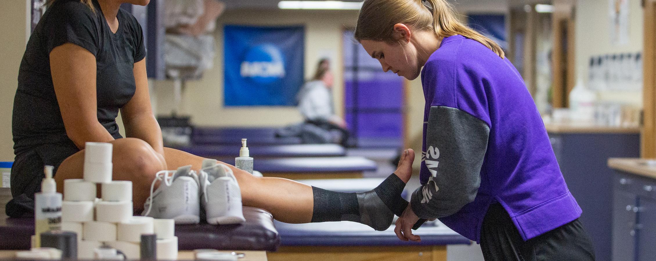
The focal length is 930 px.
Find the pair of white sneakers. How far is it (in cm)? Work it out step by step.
Pixel: (196, 195)
Endpoints: (149, 197), (241, 194)
Apparent size = sqrt((241 - 149)^2 + (197 - 194)^2) = 92 px
Physical size ≈ 23.6 cm
Depth = focal length * physical size / apparent size = 930 * 23.6 / 92 = 238.6 cm
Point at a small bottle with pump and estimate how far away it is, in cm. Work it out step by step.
Pixel: (47, 206)
Endpoints: (40, 246), (51, 166)
Apparent size = sqrt((51 - 40)^2 + (246 - 166)^2) = 81 px
Physical size ≈ 18.4 cm
Depth = focal length * physical size / apparent size = 930 * 18.4 / 81 = 211.3 cm
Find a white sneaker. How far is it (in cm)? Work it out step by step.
Pixel: (220, 194)
Endpoints: (210, 159), (229, 223)
Apparent size = sqrt((229 - 210)^2 + (223 - 159)^2) = 67 px
Physical size ≈ 17.1 cm
Depth = focal length * physical size / apparent size = 930 * 17.1 / 67 = 237.4 cm
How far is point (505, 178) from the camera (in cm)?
263.1
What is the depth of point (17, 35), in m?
3.574
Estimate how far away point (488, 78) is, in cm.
256.2
